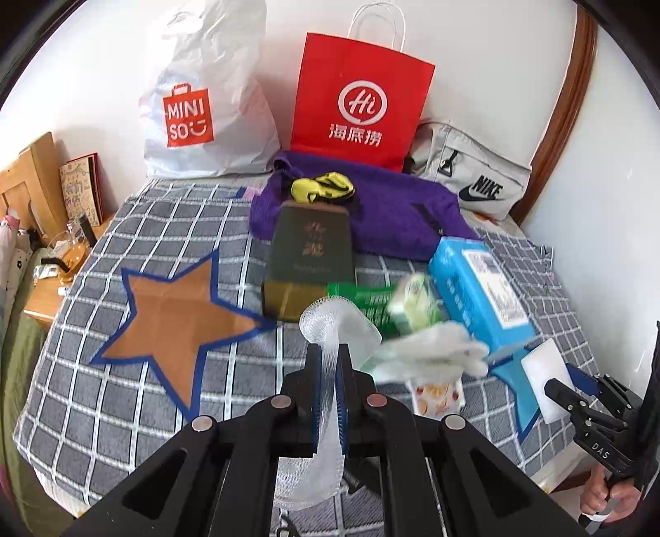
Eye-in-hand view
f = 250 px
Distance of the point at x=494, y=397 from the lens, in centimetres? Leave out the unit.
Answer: 22.4
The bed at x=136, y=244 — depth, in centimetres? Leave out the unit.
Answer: 26.5
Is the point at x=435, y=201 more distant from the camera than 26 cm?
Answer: Yes
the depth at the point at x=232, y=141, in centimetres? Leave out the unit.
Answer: 32.8
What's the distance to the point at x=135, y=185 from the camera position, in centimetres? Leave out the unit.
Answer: 51.2
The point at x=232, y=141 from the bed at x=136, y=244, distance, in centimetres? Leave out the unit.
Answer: 20.9
